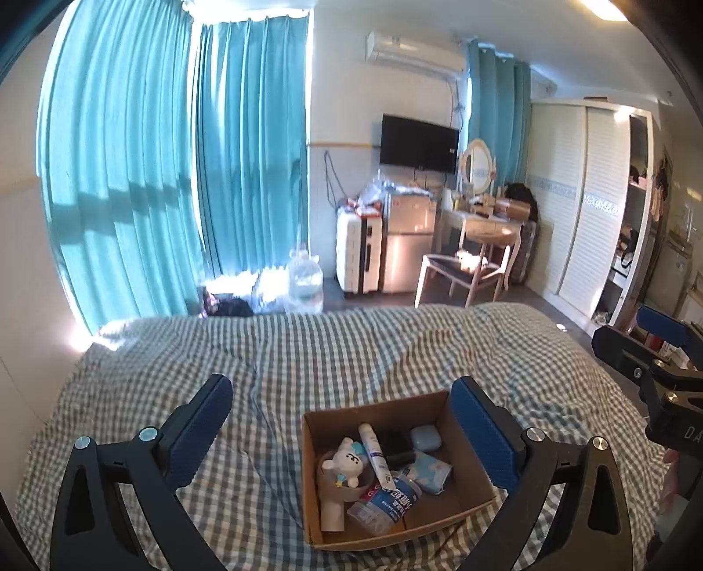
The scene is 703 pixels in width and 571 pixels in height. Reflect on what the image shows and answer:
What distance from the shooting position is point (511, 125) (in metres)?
1.884

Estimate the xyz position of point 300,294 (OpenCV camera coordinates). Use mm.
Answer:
(-258, -41, 1738)

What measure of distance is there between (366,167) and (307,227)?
0.712 metres

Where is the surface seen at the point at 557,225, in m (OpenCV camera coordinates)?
(2.118, -0.746, 1.939)

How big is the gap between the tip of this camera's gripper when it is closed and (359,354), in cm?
45.6

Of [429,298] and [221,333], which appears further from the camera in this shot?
[429,298]

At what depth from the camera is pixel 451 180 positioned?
2.162m

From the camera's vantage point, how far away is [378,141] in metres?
1.931

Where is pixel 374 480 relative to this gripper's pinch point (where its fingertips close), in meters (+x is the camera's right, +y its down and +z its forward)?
(0.047, 0.216, 0.187)

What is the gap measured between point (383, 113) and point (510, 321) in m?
1.961

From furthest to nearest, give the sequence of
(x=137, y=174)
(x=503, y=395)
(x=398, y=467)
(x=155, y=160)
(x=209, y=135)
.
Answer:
(x=209, y=135)
(x=155, y=160)
(x=137, y=174)
(x=503, y=395)
(x=398, y=467)

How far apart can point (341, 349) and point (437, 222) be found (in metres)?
2.004

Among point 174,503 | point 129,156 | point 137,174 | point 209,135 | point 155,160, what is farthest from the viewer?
point 209,135

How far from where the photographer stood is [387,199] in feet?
6.149

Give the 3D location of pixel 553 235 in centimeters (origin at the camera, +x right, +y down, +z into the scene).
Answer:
(211.0, -65.1, 200.7)

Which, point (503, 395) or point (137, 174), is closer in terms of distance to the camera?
point (503, 395)

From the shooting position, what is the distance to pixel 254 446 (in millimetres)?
379

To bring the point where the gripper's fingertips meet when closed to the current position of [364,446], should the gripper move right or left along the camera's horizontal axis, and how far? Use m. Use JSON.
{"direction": "right", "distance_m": 0.034}

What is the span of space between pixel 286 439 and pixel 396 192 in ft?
6.079

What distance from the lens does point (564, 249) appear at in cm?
190.9

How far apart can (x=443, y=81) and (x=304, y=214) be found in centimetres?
181.8

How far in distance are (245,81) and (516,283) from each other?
10.416 ft

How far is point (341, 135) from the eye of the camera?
1.873 m

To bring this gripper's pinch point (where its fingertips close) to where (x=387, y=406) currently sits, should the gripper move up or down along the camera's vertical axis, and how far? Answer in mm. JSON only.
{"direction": "down", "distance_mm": 113}

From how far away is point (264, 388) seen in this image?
1.567 feet

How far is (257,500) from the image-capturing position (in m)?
0.294

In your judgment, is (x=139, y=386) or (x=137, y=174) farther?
(x=137, y=174)
